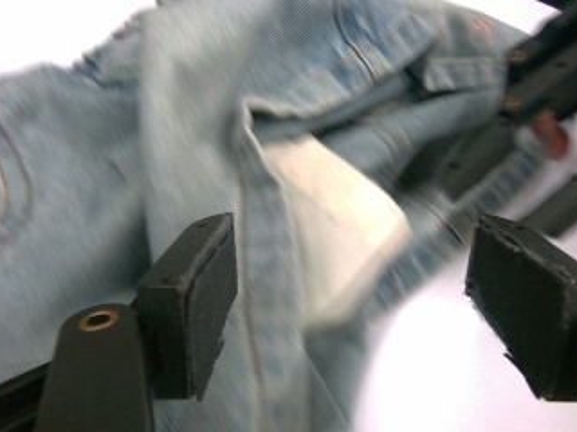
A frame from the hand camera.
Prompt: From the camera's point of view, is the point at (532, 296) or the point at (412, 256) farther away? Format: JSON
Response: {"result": "point at (412, 256)"}

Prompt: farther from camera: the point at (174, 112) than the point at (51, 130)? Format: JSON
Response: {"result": false}

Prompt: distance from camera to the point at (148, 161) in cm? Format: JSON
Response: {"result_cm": 14.5}

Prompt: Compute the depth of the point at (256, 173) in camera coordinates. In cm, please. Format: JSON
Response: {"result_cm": 15.2}

